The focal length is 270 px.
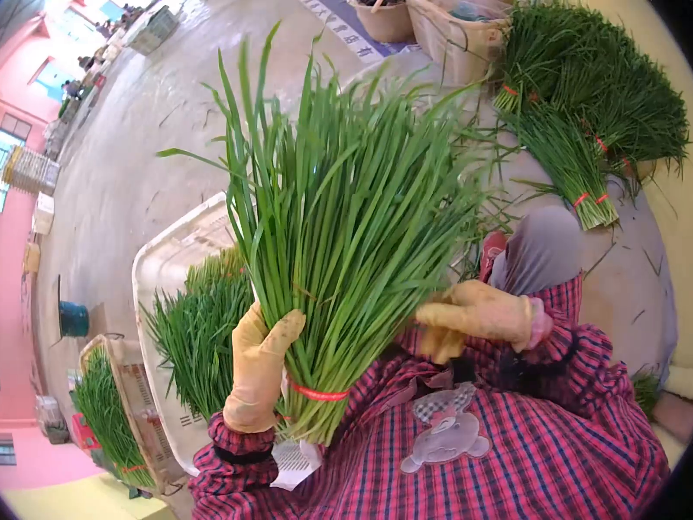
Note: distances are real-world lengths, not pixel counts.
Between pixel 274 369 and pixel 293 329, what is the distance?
0.04 meters

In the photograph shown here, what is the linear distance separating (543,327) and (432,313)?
5.04 inches

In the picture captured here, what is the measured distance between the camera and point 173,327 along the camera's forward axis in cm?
65.7

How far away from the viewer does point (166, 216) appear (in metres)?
1.11

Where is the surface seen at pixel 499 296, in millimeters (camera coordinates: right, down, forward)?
(161, 39, 245)

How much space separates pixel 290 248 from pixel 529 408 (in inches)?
11.54

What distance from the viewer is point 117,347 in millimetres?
682

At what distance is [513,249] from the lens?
1.165ft

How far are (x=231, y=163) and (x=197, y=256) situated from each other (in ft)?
2.24

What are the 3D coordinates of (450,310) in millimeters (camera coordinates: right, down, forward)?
(105, 51, 251)

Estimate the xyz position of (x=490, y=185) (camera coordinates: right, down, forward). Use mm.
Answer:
(452, -228, 724)

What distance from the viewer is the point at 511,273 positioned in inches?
14.03

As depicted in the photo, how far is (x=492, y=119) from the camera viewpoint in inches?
29.15

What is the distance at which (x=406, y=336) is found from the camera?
42.7 cm

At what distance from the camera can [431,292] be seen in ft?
0.99

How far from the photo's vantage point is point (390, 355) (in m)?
0.42

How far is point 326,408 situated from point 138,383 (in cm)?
96.5

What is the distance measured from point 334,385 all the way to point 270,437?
0.323 feet
